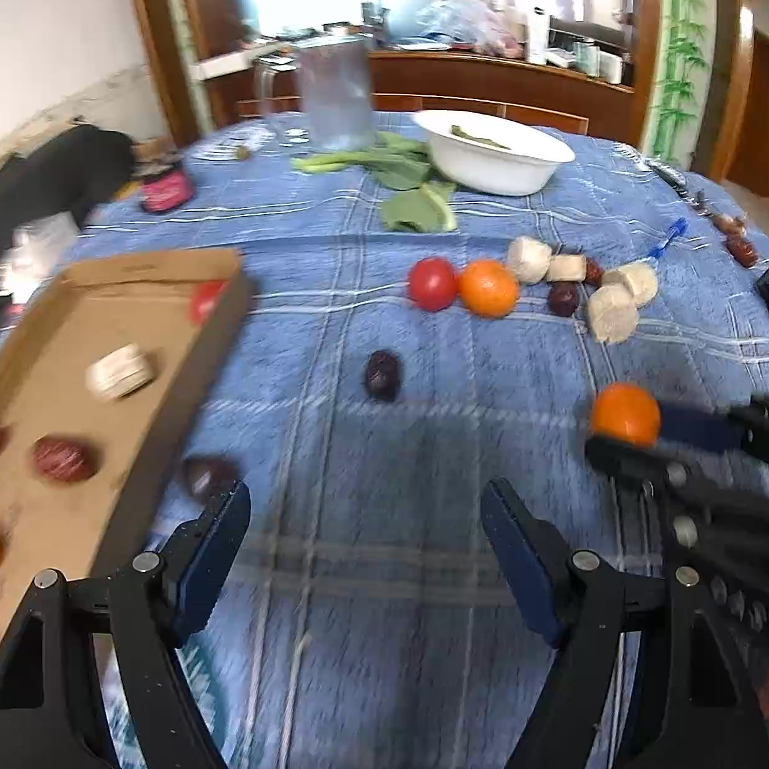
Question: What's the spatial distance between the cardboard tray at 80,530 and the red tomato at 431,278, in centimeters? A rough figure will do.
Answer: ~24 cm

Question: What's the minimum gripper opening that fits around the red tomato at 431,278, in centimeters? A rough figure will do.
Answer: That'd be about 3 cm.

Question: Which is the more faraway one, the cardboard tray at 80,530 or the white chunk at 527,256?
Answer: Farther: the white chunk

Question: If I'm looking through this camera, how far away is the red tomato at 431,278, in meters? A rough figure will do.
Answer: 0.20 m, roughly.

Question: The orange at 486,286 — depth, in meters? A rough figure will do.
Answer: 0.20 m.

